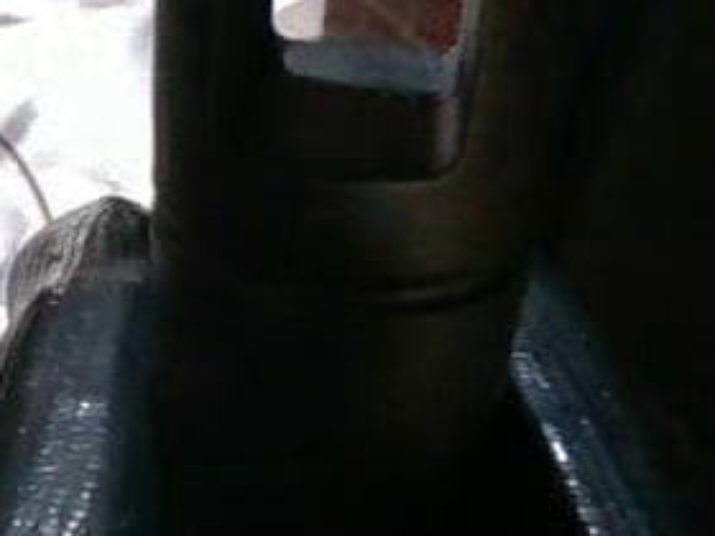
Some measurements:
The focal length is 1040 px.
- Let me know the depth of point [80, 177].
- about 1259 mm
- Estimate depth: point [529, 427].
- about 67 mm
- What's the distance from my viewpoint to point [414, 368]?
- about 62 mm
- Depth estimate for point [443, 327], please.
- about 61 mm
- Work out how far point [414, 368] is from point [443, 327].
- about 3 mm
